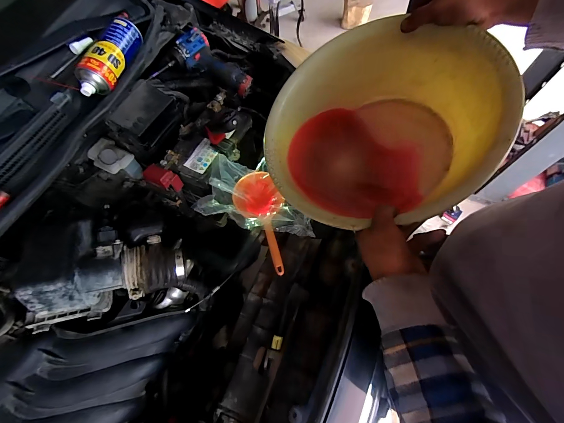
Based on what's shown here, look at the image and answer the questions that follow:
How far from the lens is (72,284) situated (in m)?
0.43

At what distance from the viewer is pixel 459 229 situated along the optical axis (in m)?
0.38

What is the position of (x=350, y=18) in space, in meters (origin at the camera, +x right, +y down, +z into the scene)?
(0.513, -1.457, 2.052)

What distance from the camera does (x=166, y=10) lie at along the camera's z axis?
693mm

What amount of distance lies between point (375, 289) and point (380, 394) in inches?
14.87

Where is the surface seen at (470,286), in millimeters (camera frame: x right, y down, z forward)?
(207, 83, 300)

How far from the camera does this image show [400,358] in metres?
0.27

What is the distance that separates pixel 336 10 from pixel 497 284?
2.64m

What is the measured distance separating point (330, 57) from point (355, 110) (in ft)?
0.41

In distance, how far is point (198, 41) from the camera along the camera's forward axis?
0.67 metres

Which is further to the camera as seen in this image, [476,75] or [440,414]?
[476,75]

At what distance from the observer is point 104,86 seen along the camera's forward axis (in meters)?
0.54

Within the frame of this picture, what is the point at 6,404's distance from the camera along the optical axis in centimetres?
43.7

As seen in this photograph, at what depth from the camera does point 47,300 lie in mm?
423

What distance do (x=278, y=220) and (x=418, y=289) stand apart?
26.8 centimetres

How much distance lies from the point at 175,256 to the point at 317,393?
34.1 cm

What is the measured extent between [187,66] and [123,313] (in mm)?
580

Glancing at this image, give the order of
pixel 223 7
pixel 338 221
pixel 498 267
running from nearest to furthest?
1. pixel 498 267
2. pixel 338 221
3. pixel 223 7

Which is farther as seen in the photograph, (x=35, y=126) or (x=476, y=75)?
(x=35, y=126)

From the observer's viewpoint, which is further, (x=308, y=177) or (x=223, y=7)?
(x=223, y=7)

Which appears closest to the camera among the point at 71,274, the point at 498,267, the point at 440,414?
the point at 440,414

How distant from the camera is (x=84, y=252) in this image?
0.49 m

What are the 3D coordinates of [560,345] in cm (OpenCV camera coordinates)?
(17.7, 8.5, 17.3)
